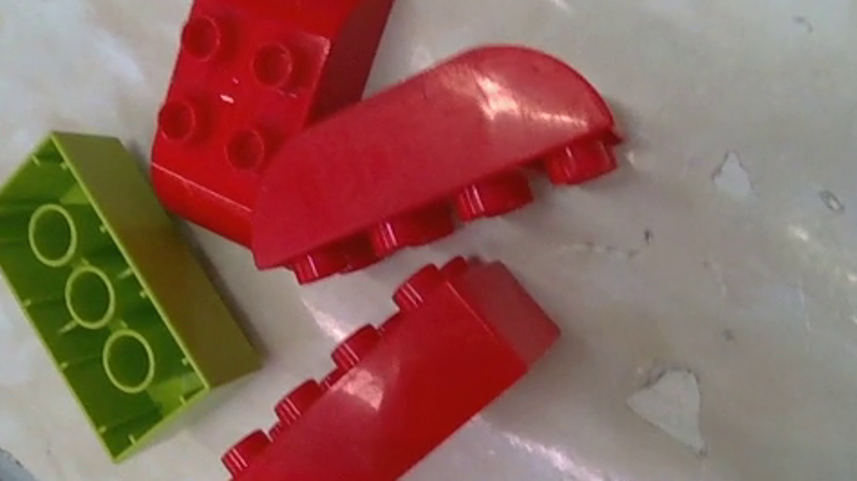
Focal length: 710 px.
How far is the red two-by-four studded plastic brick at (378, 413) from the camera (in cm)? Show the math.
True size ≈ 2.3 cm
Opposite edges: (333, 358), (418, 461)
Size in the image = √((418 − 333)² + (461 − 358)²) = 134 px
Distance = focal length × true size ÷ size in the image = 710 × 2.3 ÷ 134 = 12.2 cm
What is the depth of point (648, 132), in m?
0.13
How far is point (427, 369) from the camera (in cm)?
11.5
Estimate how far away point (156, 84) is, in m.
0.16
